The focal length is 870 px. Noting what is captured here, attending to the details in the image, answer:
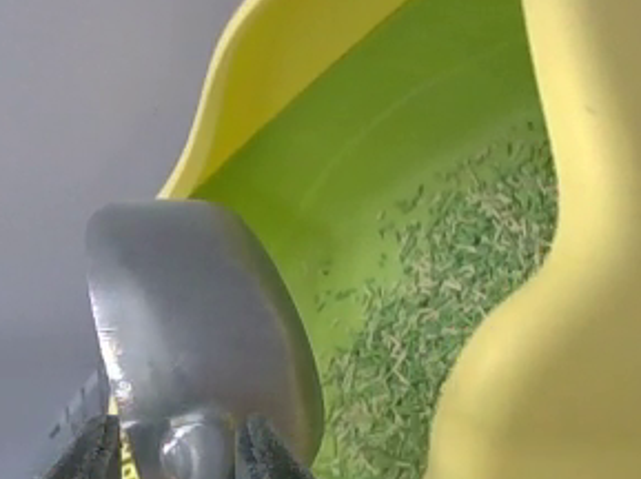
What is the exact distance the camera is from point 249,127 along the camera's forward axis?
43.6 centimetres

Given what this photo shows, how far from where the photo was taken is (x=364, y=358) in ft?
1.477

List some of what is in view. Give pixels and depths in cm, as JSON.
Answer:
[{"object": "scoop", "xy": [205, 338], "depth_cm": 16.8}]

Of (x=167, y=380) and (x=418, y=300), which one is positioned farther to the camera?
(x=418, y=300)

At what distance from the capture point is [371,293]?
466 millimetres

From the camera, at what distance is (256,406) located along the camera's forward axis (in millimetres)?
165

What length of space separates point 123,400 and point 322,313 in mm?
335

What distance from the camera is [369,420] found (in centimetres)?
42.9

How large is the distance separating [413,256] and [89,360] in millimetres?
332

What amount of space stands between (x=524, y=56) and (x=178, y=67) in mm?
211

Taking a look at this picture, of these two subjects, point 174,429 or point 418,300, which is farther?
point 418,300

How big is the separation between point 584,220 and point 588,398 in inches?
1.43

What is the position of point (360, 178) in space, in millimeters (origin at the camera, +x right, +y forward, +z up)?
(20, 477, 31)

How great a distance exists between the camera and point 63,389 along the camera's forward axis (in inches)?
27.14

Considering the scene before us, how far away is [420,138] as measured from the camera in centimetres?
45.1

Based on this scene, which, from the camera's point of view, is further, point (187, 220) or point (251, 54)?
point (251, 54)

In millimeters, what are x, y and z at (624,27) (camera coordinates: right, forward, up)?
(67, 212, 46)

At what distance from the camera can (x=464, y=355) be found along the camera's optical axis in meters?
0.180
